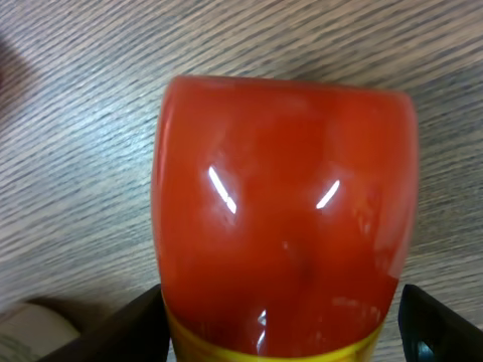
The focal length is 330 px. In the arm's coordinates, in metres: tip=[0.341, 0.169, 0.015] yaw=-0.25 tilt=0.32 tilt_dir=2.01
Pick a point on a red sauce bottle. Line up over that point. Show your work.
Red sauce bottle: pixel (284, 186)
Where the gripper would land: (286, 299)
Error right in the picture ≈ 0.004 m
Error up in the picture ≈ 0.038 m
Picture right, in the arm's axes = (cos(yaw), sin(yaw)) = (cos(-0.25), sin(-0.25)) = (0.969, -0.247)
Picture up, in the arm's axes = (-sin(yaw), cos(yaw)) = (0.247, 0.969)
Move = error right × picture right + error up × picture up = 0.004 × (0.969, -0.247) + 0.038 × (0.247, 0.969) = (0.013, 0.036) m
Target = tip + move = (0.341, 0.169) + (0.013, 0.036) = (0.354, 0.205) m
Distance to move = √(0.013² + 0.036²) = 0.038 m
Already lined up (within 0.02 m)? 0.038 ≥ 0.02, so no
